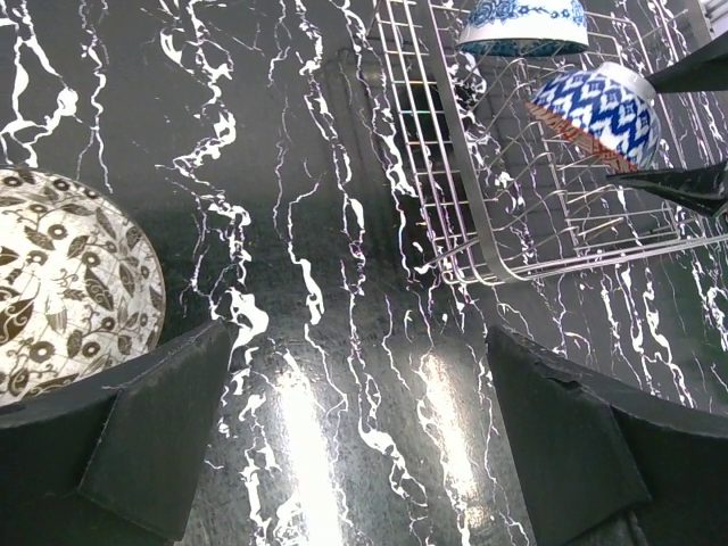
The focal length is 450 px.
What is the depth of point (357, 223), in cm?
38.3
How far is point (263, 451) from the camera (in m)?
0.311
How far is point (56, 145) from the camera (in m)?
0.296
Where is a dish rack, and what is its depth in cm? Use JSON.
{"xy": [519, 207], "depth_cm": 46.9}
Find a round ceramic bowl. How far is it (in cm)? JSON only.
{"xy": [502, 27], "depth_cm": 36.6}
